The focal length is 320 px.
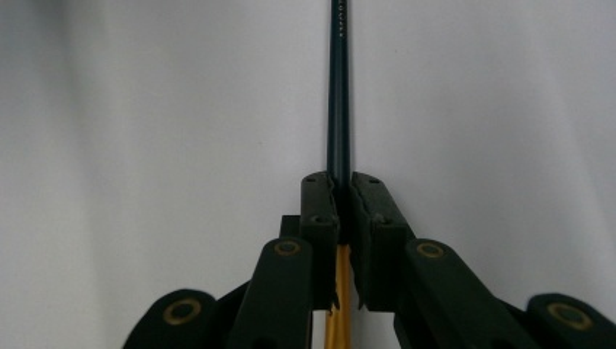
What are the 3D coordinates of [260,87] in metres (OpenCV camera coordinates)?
(-0.018, -0.033, 0.120)

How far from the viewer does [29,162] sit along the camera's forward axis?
124 mm

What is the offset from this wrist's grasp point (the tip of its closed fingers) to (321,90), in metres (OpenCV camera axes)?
(-0.004, -0.038, 0.006)

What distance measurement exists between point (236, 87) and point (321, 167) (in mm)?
46

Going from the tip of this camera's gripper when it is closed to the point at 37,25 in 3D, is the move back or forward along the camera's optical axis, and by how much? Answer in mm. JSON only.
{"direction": "forward", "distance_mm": 19}

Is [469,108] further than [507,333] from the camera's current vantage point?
Yes

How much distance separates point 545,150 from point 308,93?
0.281 feet

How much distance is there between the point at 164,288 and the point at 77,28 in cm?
11.2

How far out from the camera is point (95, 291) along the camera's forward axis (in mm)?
116

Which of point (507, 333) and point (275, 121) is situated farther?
point (275, 121)

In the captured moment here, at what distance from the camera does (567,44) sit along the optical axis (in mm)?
113

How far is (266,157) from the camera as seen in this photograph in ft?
0.383

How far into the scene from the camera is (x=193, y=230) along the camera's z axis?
0.116 metres

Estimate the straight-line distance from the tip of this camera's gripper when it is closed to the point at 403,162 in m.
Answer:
0.027

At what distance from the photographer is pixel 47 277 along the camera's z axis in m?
0.118

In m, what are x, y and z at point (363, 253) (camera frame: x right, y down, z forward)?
(0.013, 0.019, 0.076)

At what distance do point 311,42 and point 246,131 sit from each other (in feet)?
0.139

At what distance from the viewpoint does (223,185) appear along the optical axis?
0.117 m

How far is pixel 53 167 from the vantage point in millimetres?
123

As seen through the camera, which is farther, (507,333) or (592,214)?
(592,214)

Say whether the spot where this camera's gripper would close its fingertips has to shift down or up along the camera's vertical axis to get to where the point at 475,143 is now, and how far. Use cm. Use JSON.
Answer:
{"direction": "up", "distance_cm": 1.8}

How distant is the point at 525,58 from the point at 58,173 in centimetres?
18.1

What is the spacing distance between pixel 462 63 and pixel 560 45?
0.035 metres

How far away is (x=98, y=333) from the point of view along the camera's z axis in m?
0.114

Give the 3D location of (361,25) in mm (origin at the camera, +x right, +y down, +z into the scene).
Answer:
(20, -57, 120)
